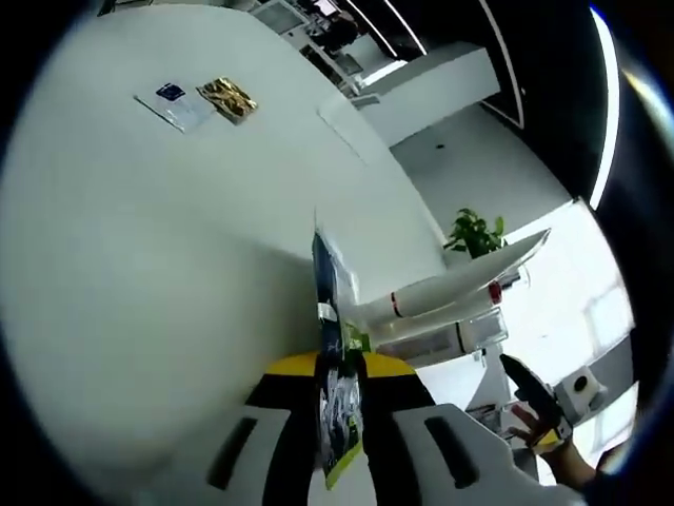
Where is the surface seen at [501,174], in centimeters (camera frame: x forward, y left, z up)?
(226.1, -213.4, 103.0)

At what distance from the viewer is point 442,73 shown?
190.2 cm

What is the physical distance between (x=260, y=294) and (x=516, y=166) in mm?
3358

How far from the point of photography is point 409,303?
18.8 centimetres

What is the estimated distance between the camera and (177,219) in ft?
0.319

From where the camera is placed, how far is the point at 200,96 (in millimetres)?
137

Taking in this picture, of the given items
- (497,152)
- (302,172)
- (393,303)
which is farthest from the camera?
(497,152)

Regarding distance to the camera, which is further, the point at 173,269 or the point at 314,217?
the point at 314,217

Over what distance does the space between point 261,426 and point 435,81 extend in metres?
3.203

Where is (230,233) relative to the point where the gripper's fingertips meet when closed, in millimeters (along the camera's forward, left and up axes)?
(1, 66, 62)

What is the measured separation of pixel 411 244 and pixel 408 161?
128.13 inches

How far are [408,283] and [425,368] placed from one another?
14.4 centimetres

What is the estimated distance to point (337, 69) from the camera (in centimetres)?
186.3

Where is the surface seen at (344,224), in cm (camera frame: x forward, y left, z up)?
(25.8, -0.4, 3.3)

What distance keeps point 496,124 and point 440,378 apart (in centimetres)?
386.4

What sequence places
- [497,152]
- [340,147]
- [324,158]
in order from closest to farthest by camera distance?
1. [324,158]
2. [340,147]
3. [497,152]

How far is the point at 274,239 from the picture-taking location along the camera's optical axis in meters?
0.155

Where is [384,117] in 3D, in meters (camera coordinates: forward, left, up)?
(2.503, -0.572, 1.763)

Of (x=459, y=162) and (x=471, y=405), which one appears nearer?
(x=471, y=405)

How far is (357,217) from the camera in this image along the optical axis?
11.76 inches

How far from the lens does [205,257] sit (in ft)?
0.346

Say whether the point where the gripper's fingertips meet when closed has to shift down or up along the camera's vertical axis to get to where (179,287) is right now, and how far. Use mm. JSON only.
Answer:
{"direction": "up", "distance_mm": 33}

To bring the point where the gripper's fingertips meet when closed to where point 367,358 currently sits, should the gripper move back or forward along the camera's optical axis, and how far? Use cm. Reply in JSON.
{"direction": "back", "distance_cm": 2.8}

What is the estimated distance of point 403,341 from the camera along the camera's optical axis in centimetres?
18.5

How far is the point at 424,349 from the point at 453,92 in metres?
3.260

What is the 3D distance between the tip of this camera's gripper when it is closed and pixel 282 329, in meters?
0.034

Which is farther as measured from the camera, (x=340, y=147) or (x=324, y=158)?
(x=340, y=147)
